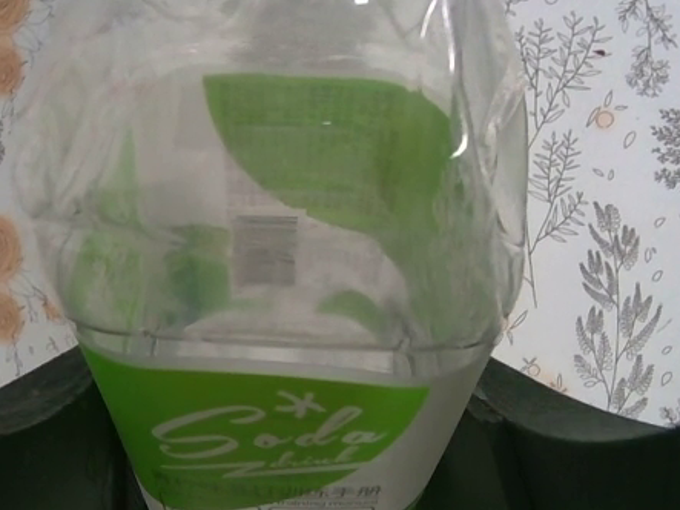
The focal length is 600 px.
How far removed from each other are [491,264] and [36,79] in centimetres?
27.3

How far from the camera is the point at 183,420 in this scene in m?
0.075

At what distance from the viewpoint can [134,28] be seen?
30.2cm

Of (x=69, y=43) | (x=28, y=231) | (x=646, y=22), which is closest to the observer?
(x=646, y=22)

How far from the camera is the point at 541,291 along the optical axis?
11.88 inches

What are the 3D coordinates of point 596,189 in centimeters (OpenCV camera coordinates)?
(12.0, -3.1, 29.4)

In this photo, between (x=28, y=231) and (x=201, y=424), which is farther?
(x=28, y=231)

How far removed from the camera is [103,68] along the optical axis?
0.992 ft

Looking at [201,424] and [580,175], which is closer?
[201,424]

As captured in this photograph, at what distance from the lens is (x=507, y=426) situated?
0.234 feet

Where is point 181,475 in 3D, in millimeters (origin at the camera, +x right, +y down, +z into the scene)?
(-23, 32, 85)

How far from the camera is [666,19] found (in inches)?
11.15

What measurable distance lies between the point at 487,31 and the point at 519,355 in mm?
158

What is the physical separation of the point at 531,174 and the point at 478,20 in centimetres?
7.8

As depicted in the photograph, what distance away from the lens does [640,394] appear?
300mm

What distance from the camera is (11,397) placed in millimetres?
81

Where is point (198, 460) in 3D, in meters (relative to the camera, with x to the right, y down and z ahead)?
(-0.019, 0.028, 0.082)

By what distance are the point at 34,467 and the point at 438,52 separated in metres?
0.274

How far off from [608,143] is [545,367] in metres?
0.111

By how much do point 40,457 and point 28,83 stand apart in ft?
1.068

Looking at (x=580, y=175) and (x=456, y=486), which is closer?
(x=456, y=486)

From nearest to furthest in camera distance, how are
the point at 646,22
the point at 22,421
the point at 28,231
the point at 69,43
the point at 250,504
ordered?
the point at 22,421
the point at 250,504
the point at 646,22
the point at 69,43
the point at 28,231

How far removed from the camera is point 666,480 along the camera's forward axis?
1.80 inches
